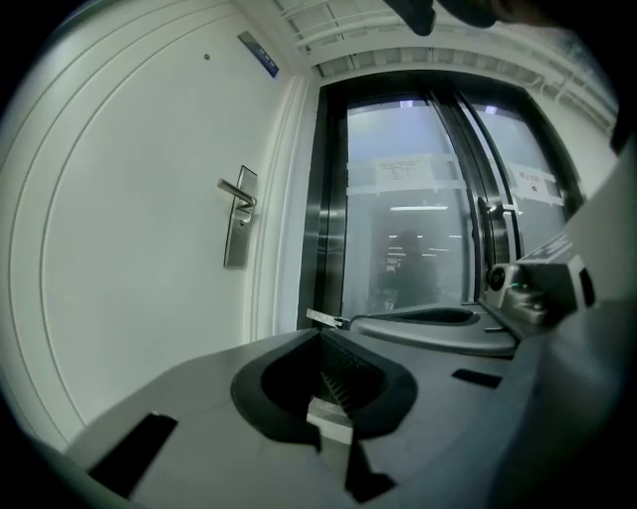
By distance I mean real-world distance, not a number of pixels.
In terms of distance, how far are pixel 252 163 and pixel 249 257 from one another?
325 mm

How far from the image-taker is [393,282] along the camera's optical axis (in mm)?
654

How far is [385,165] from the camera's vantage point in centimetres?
71.3

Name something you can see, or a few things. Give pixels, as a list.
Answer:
- thin flat metal key [323,319]

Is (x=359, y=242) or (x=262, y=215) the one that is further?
(x=359, y=242)

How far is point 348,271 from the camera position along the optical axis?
739mm

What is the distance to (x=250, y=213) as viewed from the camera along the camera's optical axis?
1.455ft

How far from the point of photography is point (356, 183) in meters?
0.767

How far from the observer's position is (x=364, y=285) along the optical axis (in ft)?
2.309

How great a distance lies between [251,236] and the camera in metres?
0.457

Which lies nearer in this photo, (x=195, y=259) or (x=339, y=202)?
(x=195, y=259)

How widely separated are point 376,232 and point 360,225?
0.289 feet

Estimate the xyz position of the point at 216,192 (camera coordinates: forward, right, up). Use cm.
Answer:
(34.8, -28.4, 17.2)

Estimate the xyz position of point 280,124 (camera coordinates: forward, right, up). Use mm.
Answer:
(506, -168, 551)

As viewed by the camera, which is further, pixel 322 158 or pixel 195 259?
pixel 322 158

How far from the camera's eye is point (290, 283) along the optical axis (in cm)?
63.2

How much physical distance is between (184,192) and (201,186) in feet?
0.161

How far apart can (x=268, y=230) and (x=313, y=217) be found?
28.7 cm
